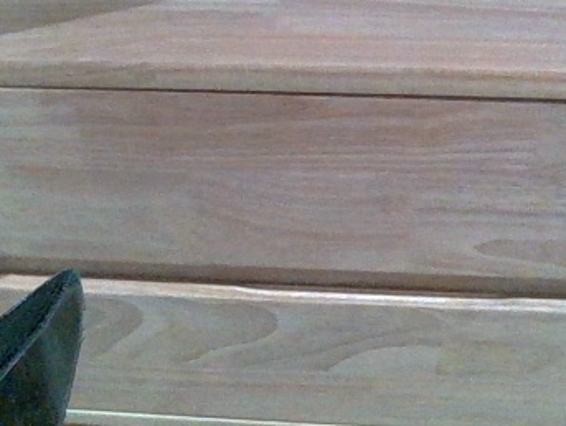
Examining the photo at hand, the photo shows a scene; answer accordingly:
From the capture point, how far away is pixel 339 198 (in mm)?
412

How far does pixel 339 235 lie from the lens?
431 mm

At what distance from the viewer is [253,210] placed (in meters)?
0.424

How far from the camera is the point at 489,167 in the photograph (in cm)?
38.9

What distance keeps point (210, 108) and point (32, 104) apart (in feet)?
0.351

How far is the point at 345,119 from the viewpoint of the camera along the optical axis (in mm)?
375

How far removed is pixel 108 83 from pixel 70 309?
298mm

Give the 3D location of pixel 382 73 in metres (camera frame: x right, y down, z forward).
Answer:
(0.055, -0.077, 0.356)

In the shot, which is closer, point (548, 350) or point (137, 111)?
point (137, 111)

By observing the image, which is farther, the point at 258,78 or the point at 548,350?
the point at 548,350

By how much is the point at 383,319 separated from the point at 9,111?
0.931 feet

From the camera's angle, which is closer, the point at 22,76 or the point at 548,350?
the point at 22,76

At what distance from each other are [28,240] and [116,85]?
147 mm

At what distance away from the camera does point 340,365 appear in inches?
19.98

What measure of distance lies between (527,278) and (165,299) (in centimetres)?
25.2

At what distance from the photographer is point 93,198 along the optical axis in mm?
428

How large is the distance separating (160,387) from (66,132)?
0.238m

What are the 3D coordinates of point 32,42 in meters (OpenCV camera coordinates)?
(-0.152, -0.104, 0.391)

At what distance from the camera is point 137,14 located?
426 mm

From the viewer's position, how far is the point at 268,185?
0.410 m

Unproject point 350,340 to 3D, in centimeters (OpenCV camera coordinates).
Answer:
(4.9, 9.2, 49.0)
